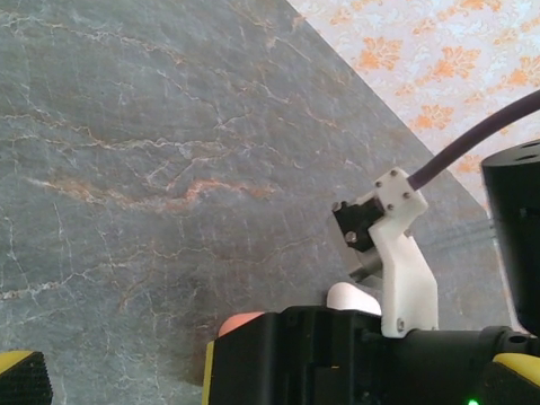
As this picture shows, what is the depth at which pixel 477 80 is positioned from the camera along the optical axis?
1.835ft

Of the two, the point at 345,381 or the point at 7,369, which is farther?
the point at 345,381

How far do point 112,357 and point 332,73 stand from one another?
15.33 inches

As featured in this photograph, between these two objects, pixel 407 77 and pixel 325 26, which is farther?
pixel 407 77

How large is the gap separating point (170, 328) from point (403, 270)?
123 millimetres

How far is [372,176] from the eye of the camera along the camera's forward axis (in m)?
0.49

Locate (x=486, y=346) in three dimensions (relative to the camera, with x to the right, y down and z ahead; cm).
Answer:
(7.9, 5.2, 16.1)

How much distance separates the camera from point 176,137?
283mm

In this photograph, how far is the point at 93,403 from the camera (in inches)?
7.51

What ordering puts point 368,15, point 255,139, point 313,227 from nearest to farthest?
point 255,139 < point 313,227 < point 368,15

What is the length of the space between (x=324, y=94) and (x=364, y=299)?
0.725 ft

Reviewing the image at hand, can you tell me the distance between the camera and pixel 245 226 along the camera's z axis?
30.5 centimetres

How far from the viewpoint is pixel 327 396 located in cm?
16.9

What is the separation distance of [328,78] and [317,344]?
363 millimetres

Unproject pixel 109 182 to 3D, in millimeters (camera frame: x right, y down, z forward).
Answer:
(-85, -11, 234)

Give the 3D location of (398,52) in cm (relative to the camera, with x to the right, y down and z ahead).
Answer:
(15.1, -17.6, 52.6)

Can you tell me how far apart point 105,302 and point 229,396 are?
2.92 inches

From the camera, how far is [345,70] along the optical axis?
527 millimetres

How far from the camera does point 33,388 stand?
0.09 metres

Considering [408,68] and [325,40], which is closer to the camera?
[325,40]

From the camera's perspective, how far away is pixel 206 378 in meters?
0.20

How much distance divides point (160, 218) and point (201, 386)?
9.5 centimetres

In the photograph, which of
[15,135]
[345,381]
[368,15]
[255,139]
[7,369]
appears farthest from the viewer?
[368,15]
